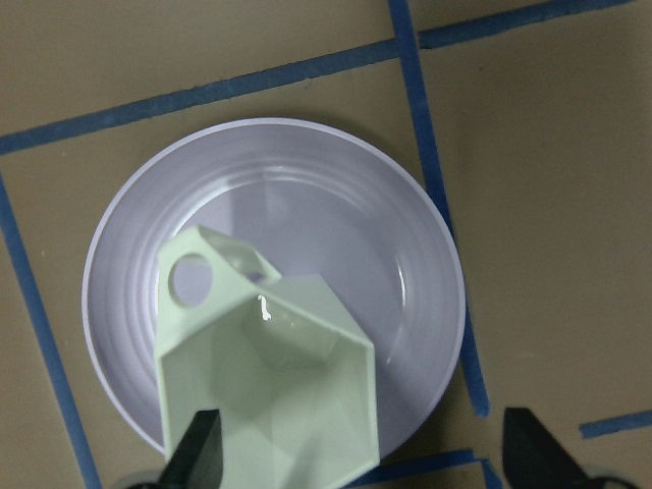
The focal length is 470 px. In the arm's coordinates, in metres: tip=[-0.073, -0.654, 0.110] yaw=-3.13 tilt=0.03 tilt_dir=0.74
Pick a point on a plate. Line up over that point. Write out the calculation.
Plate: at (324, 204)
Going straight down, the gripper lands at: (362, 391)
Offset right in the picture ≈ -0.016 m
Offset up in the picture ≈ 0.068 m
Picture right, in the arm's axes = (cos(yaw), sin(yaw)) = (cos(-3.13), sin(-3.13)) = (-1.000, -0.012)
Picture up, in the arm's axes = (-sin(yaw), cos(yaw)) = (0.012, -1.000)
Move = offset right × picture right + offset up × picture up = -0.016 × (-1.000, -0.012) + 0.068 × (0.012, -1.000) = (0.017, -0.068) m
Target = tip + move = (-0.073, -0.654) + (0.017, -0.068) = (-0.056, -0.722) m
Length of the move = √(0.017² + (-0.068)²) = 0.070 m
Already lined up (within 0.02 m)? 0.070 ≥ 0.02, so no
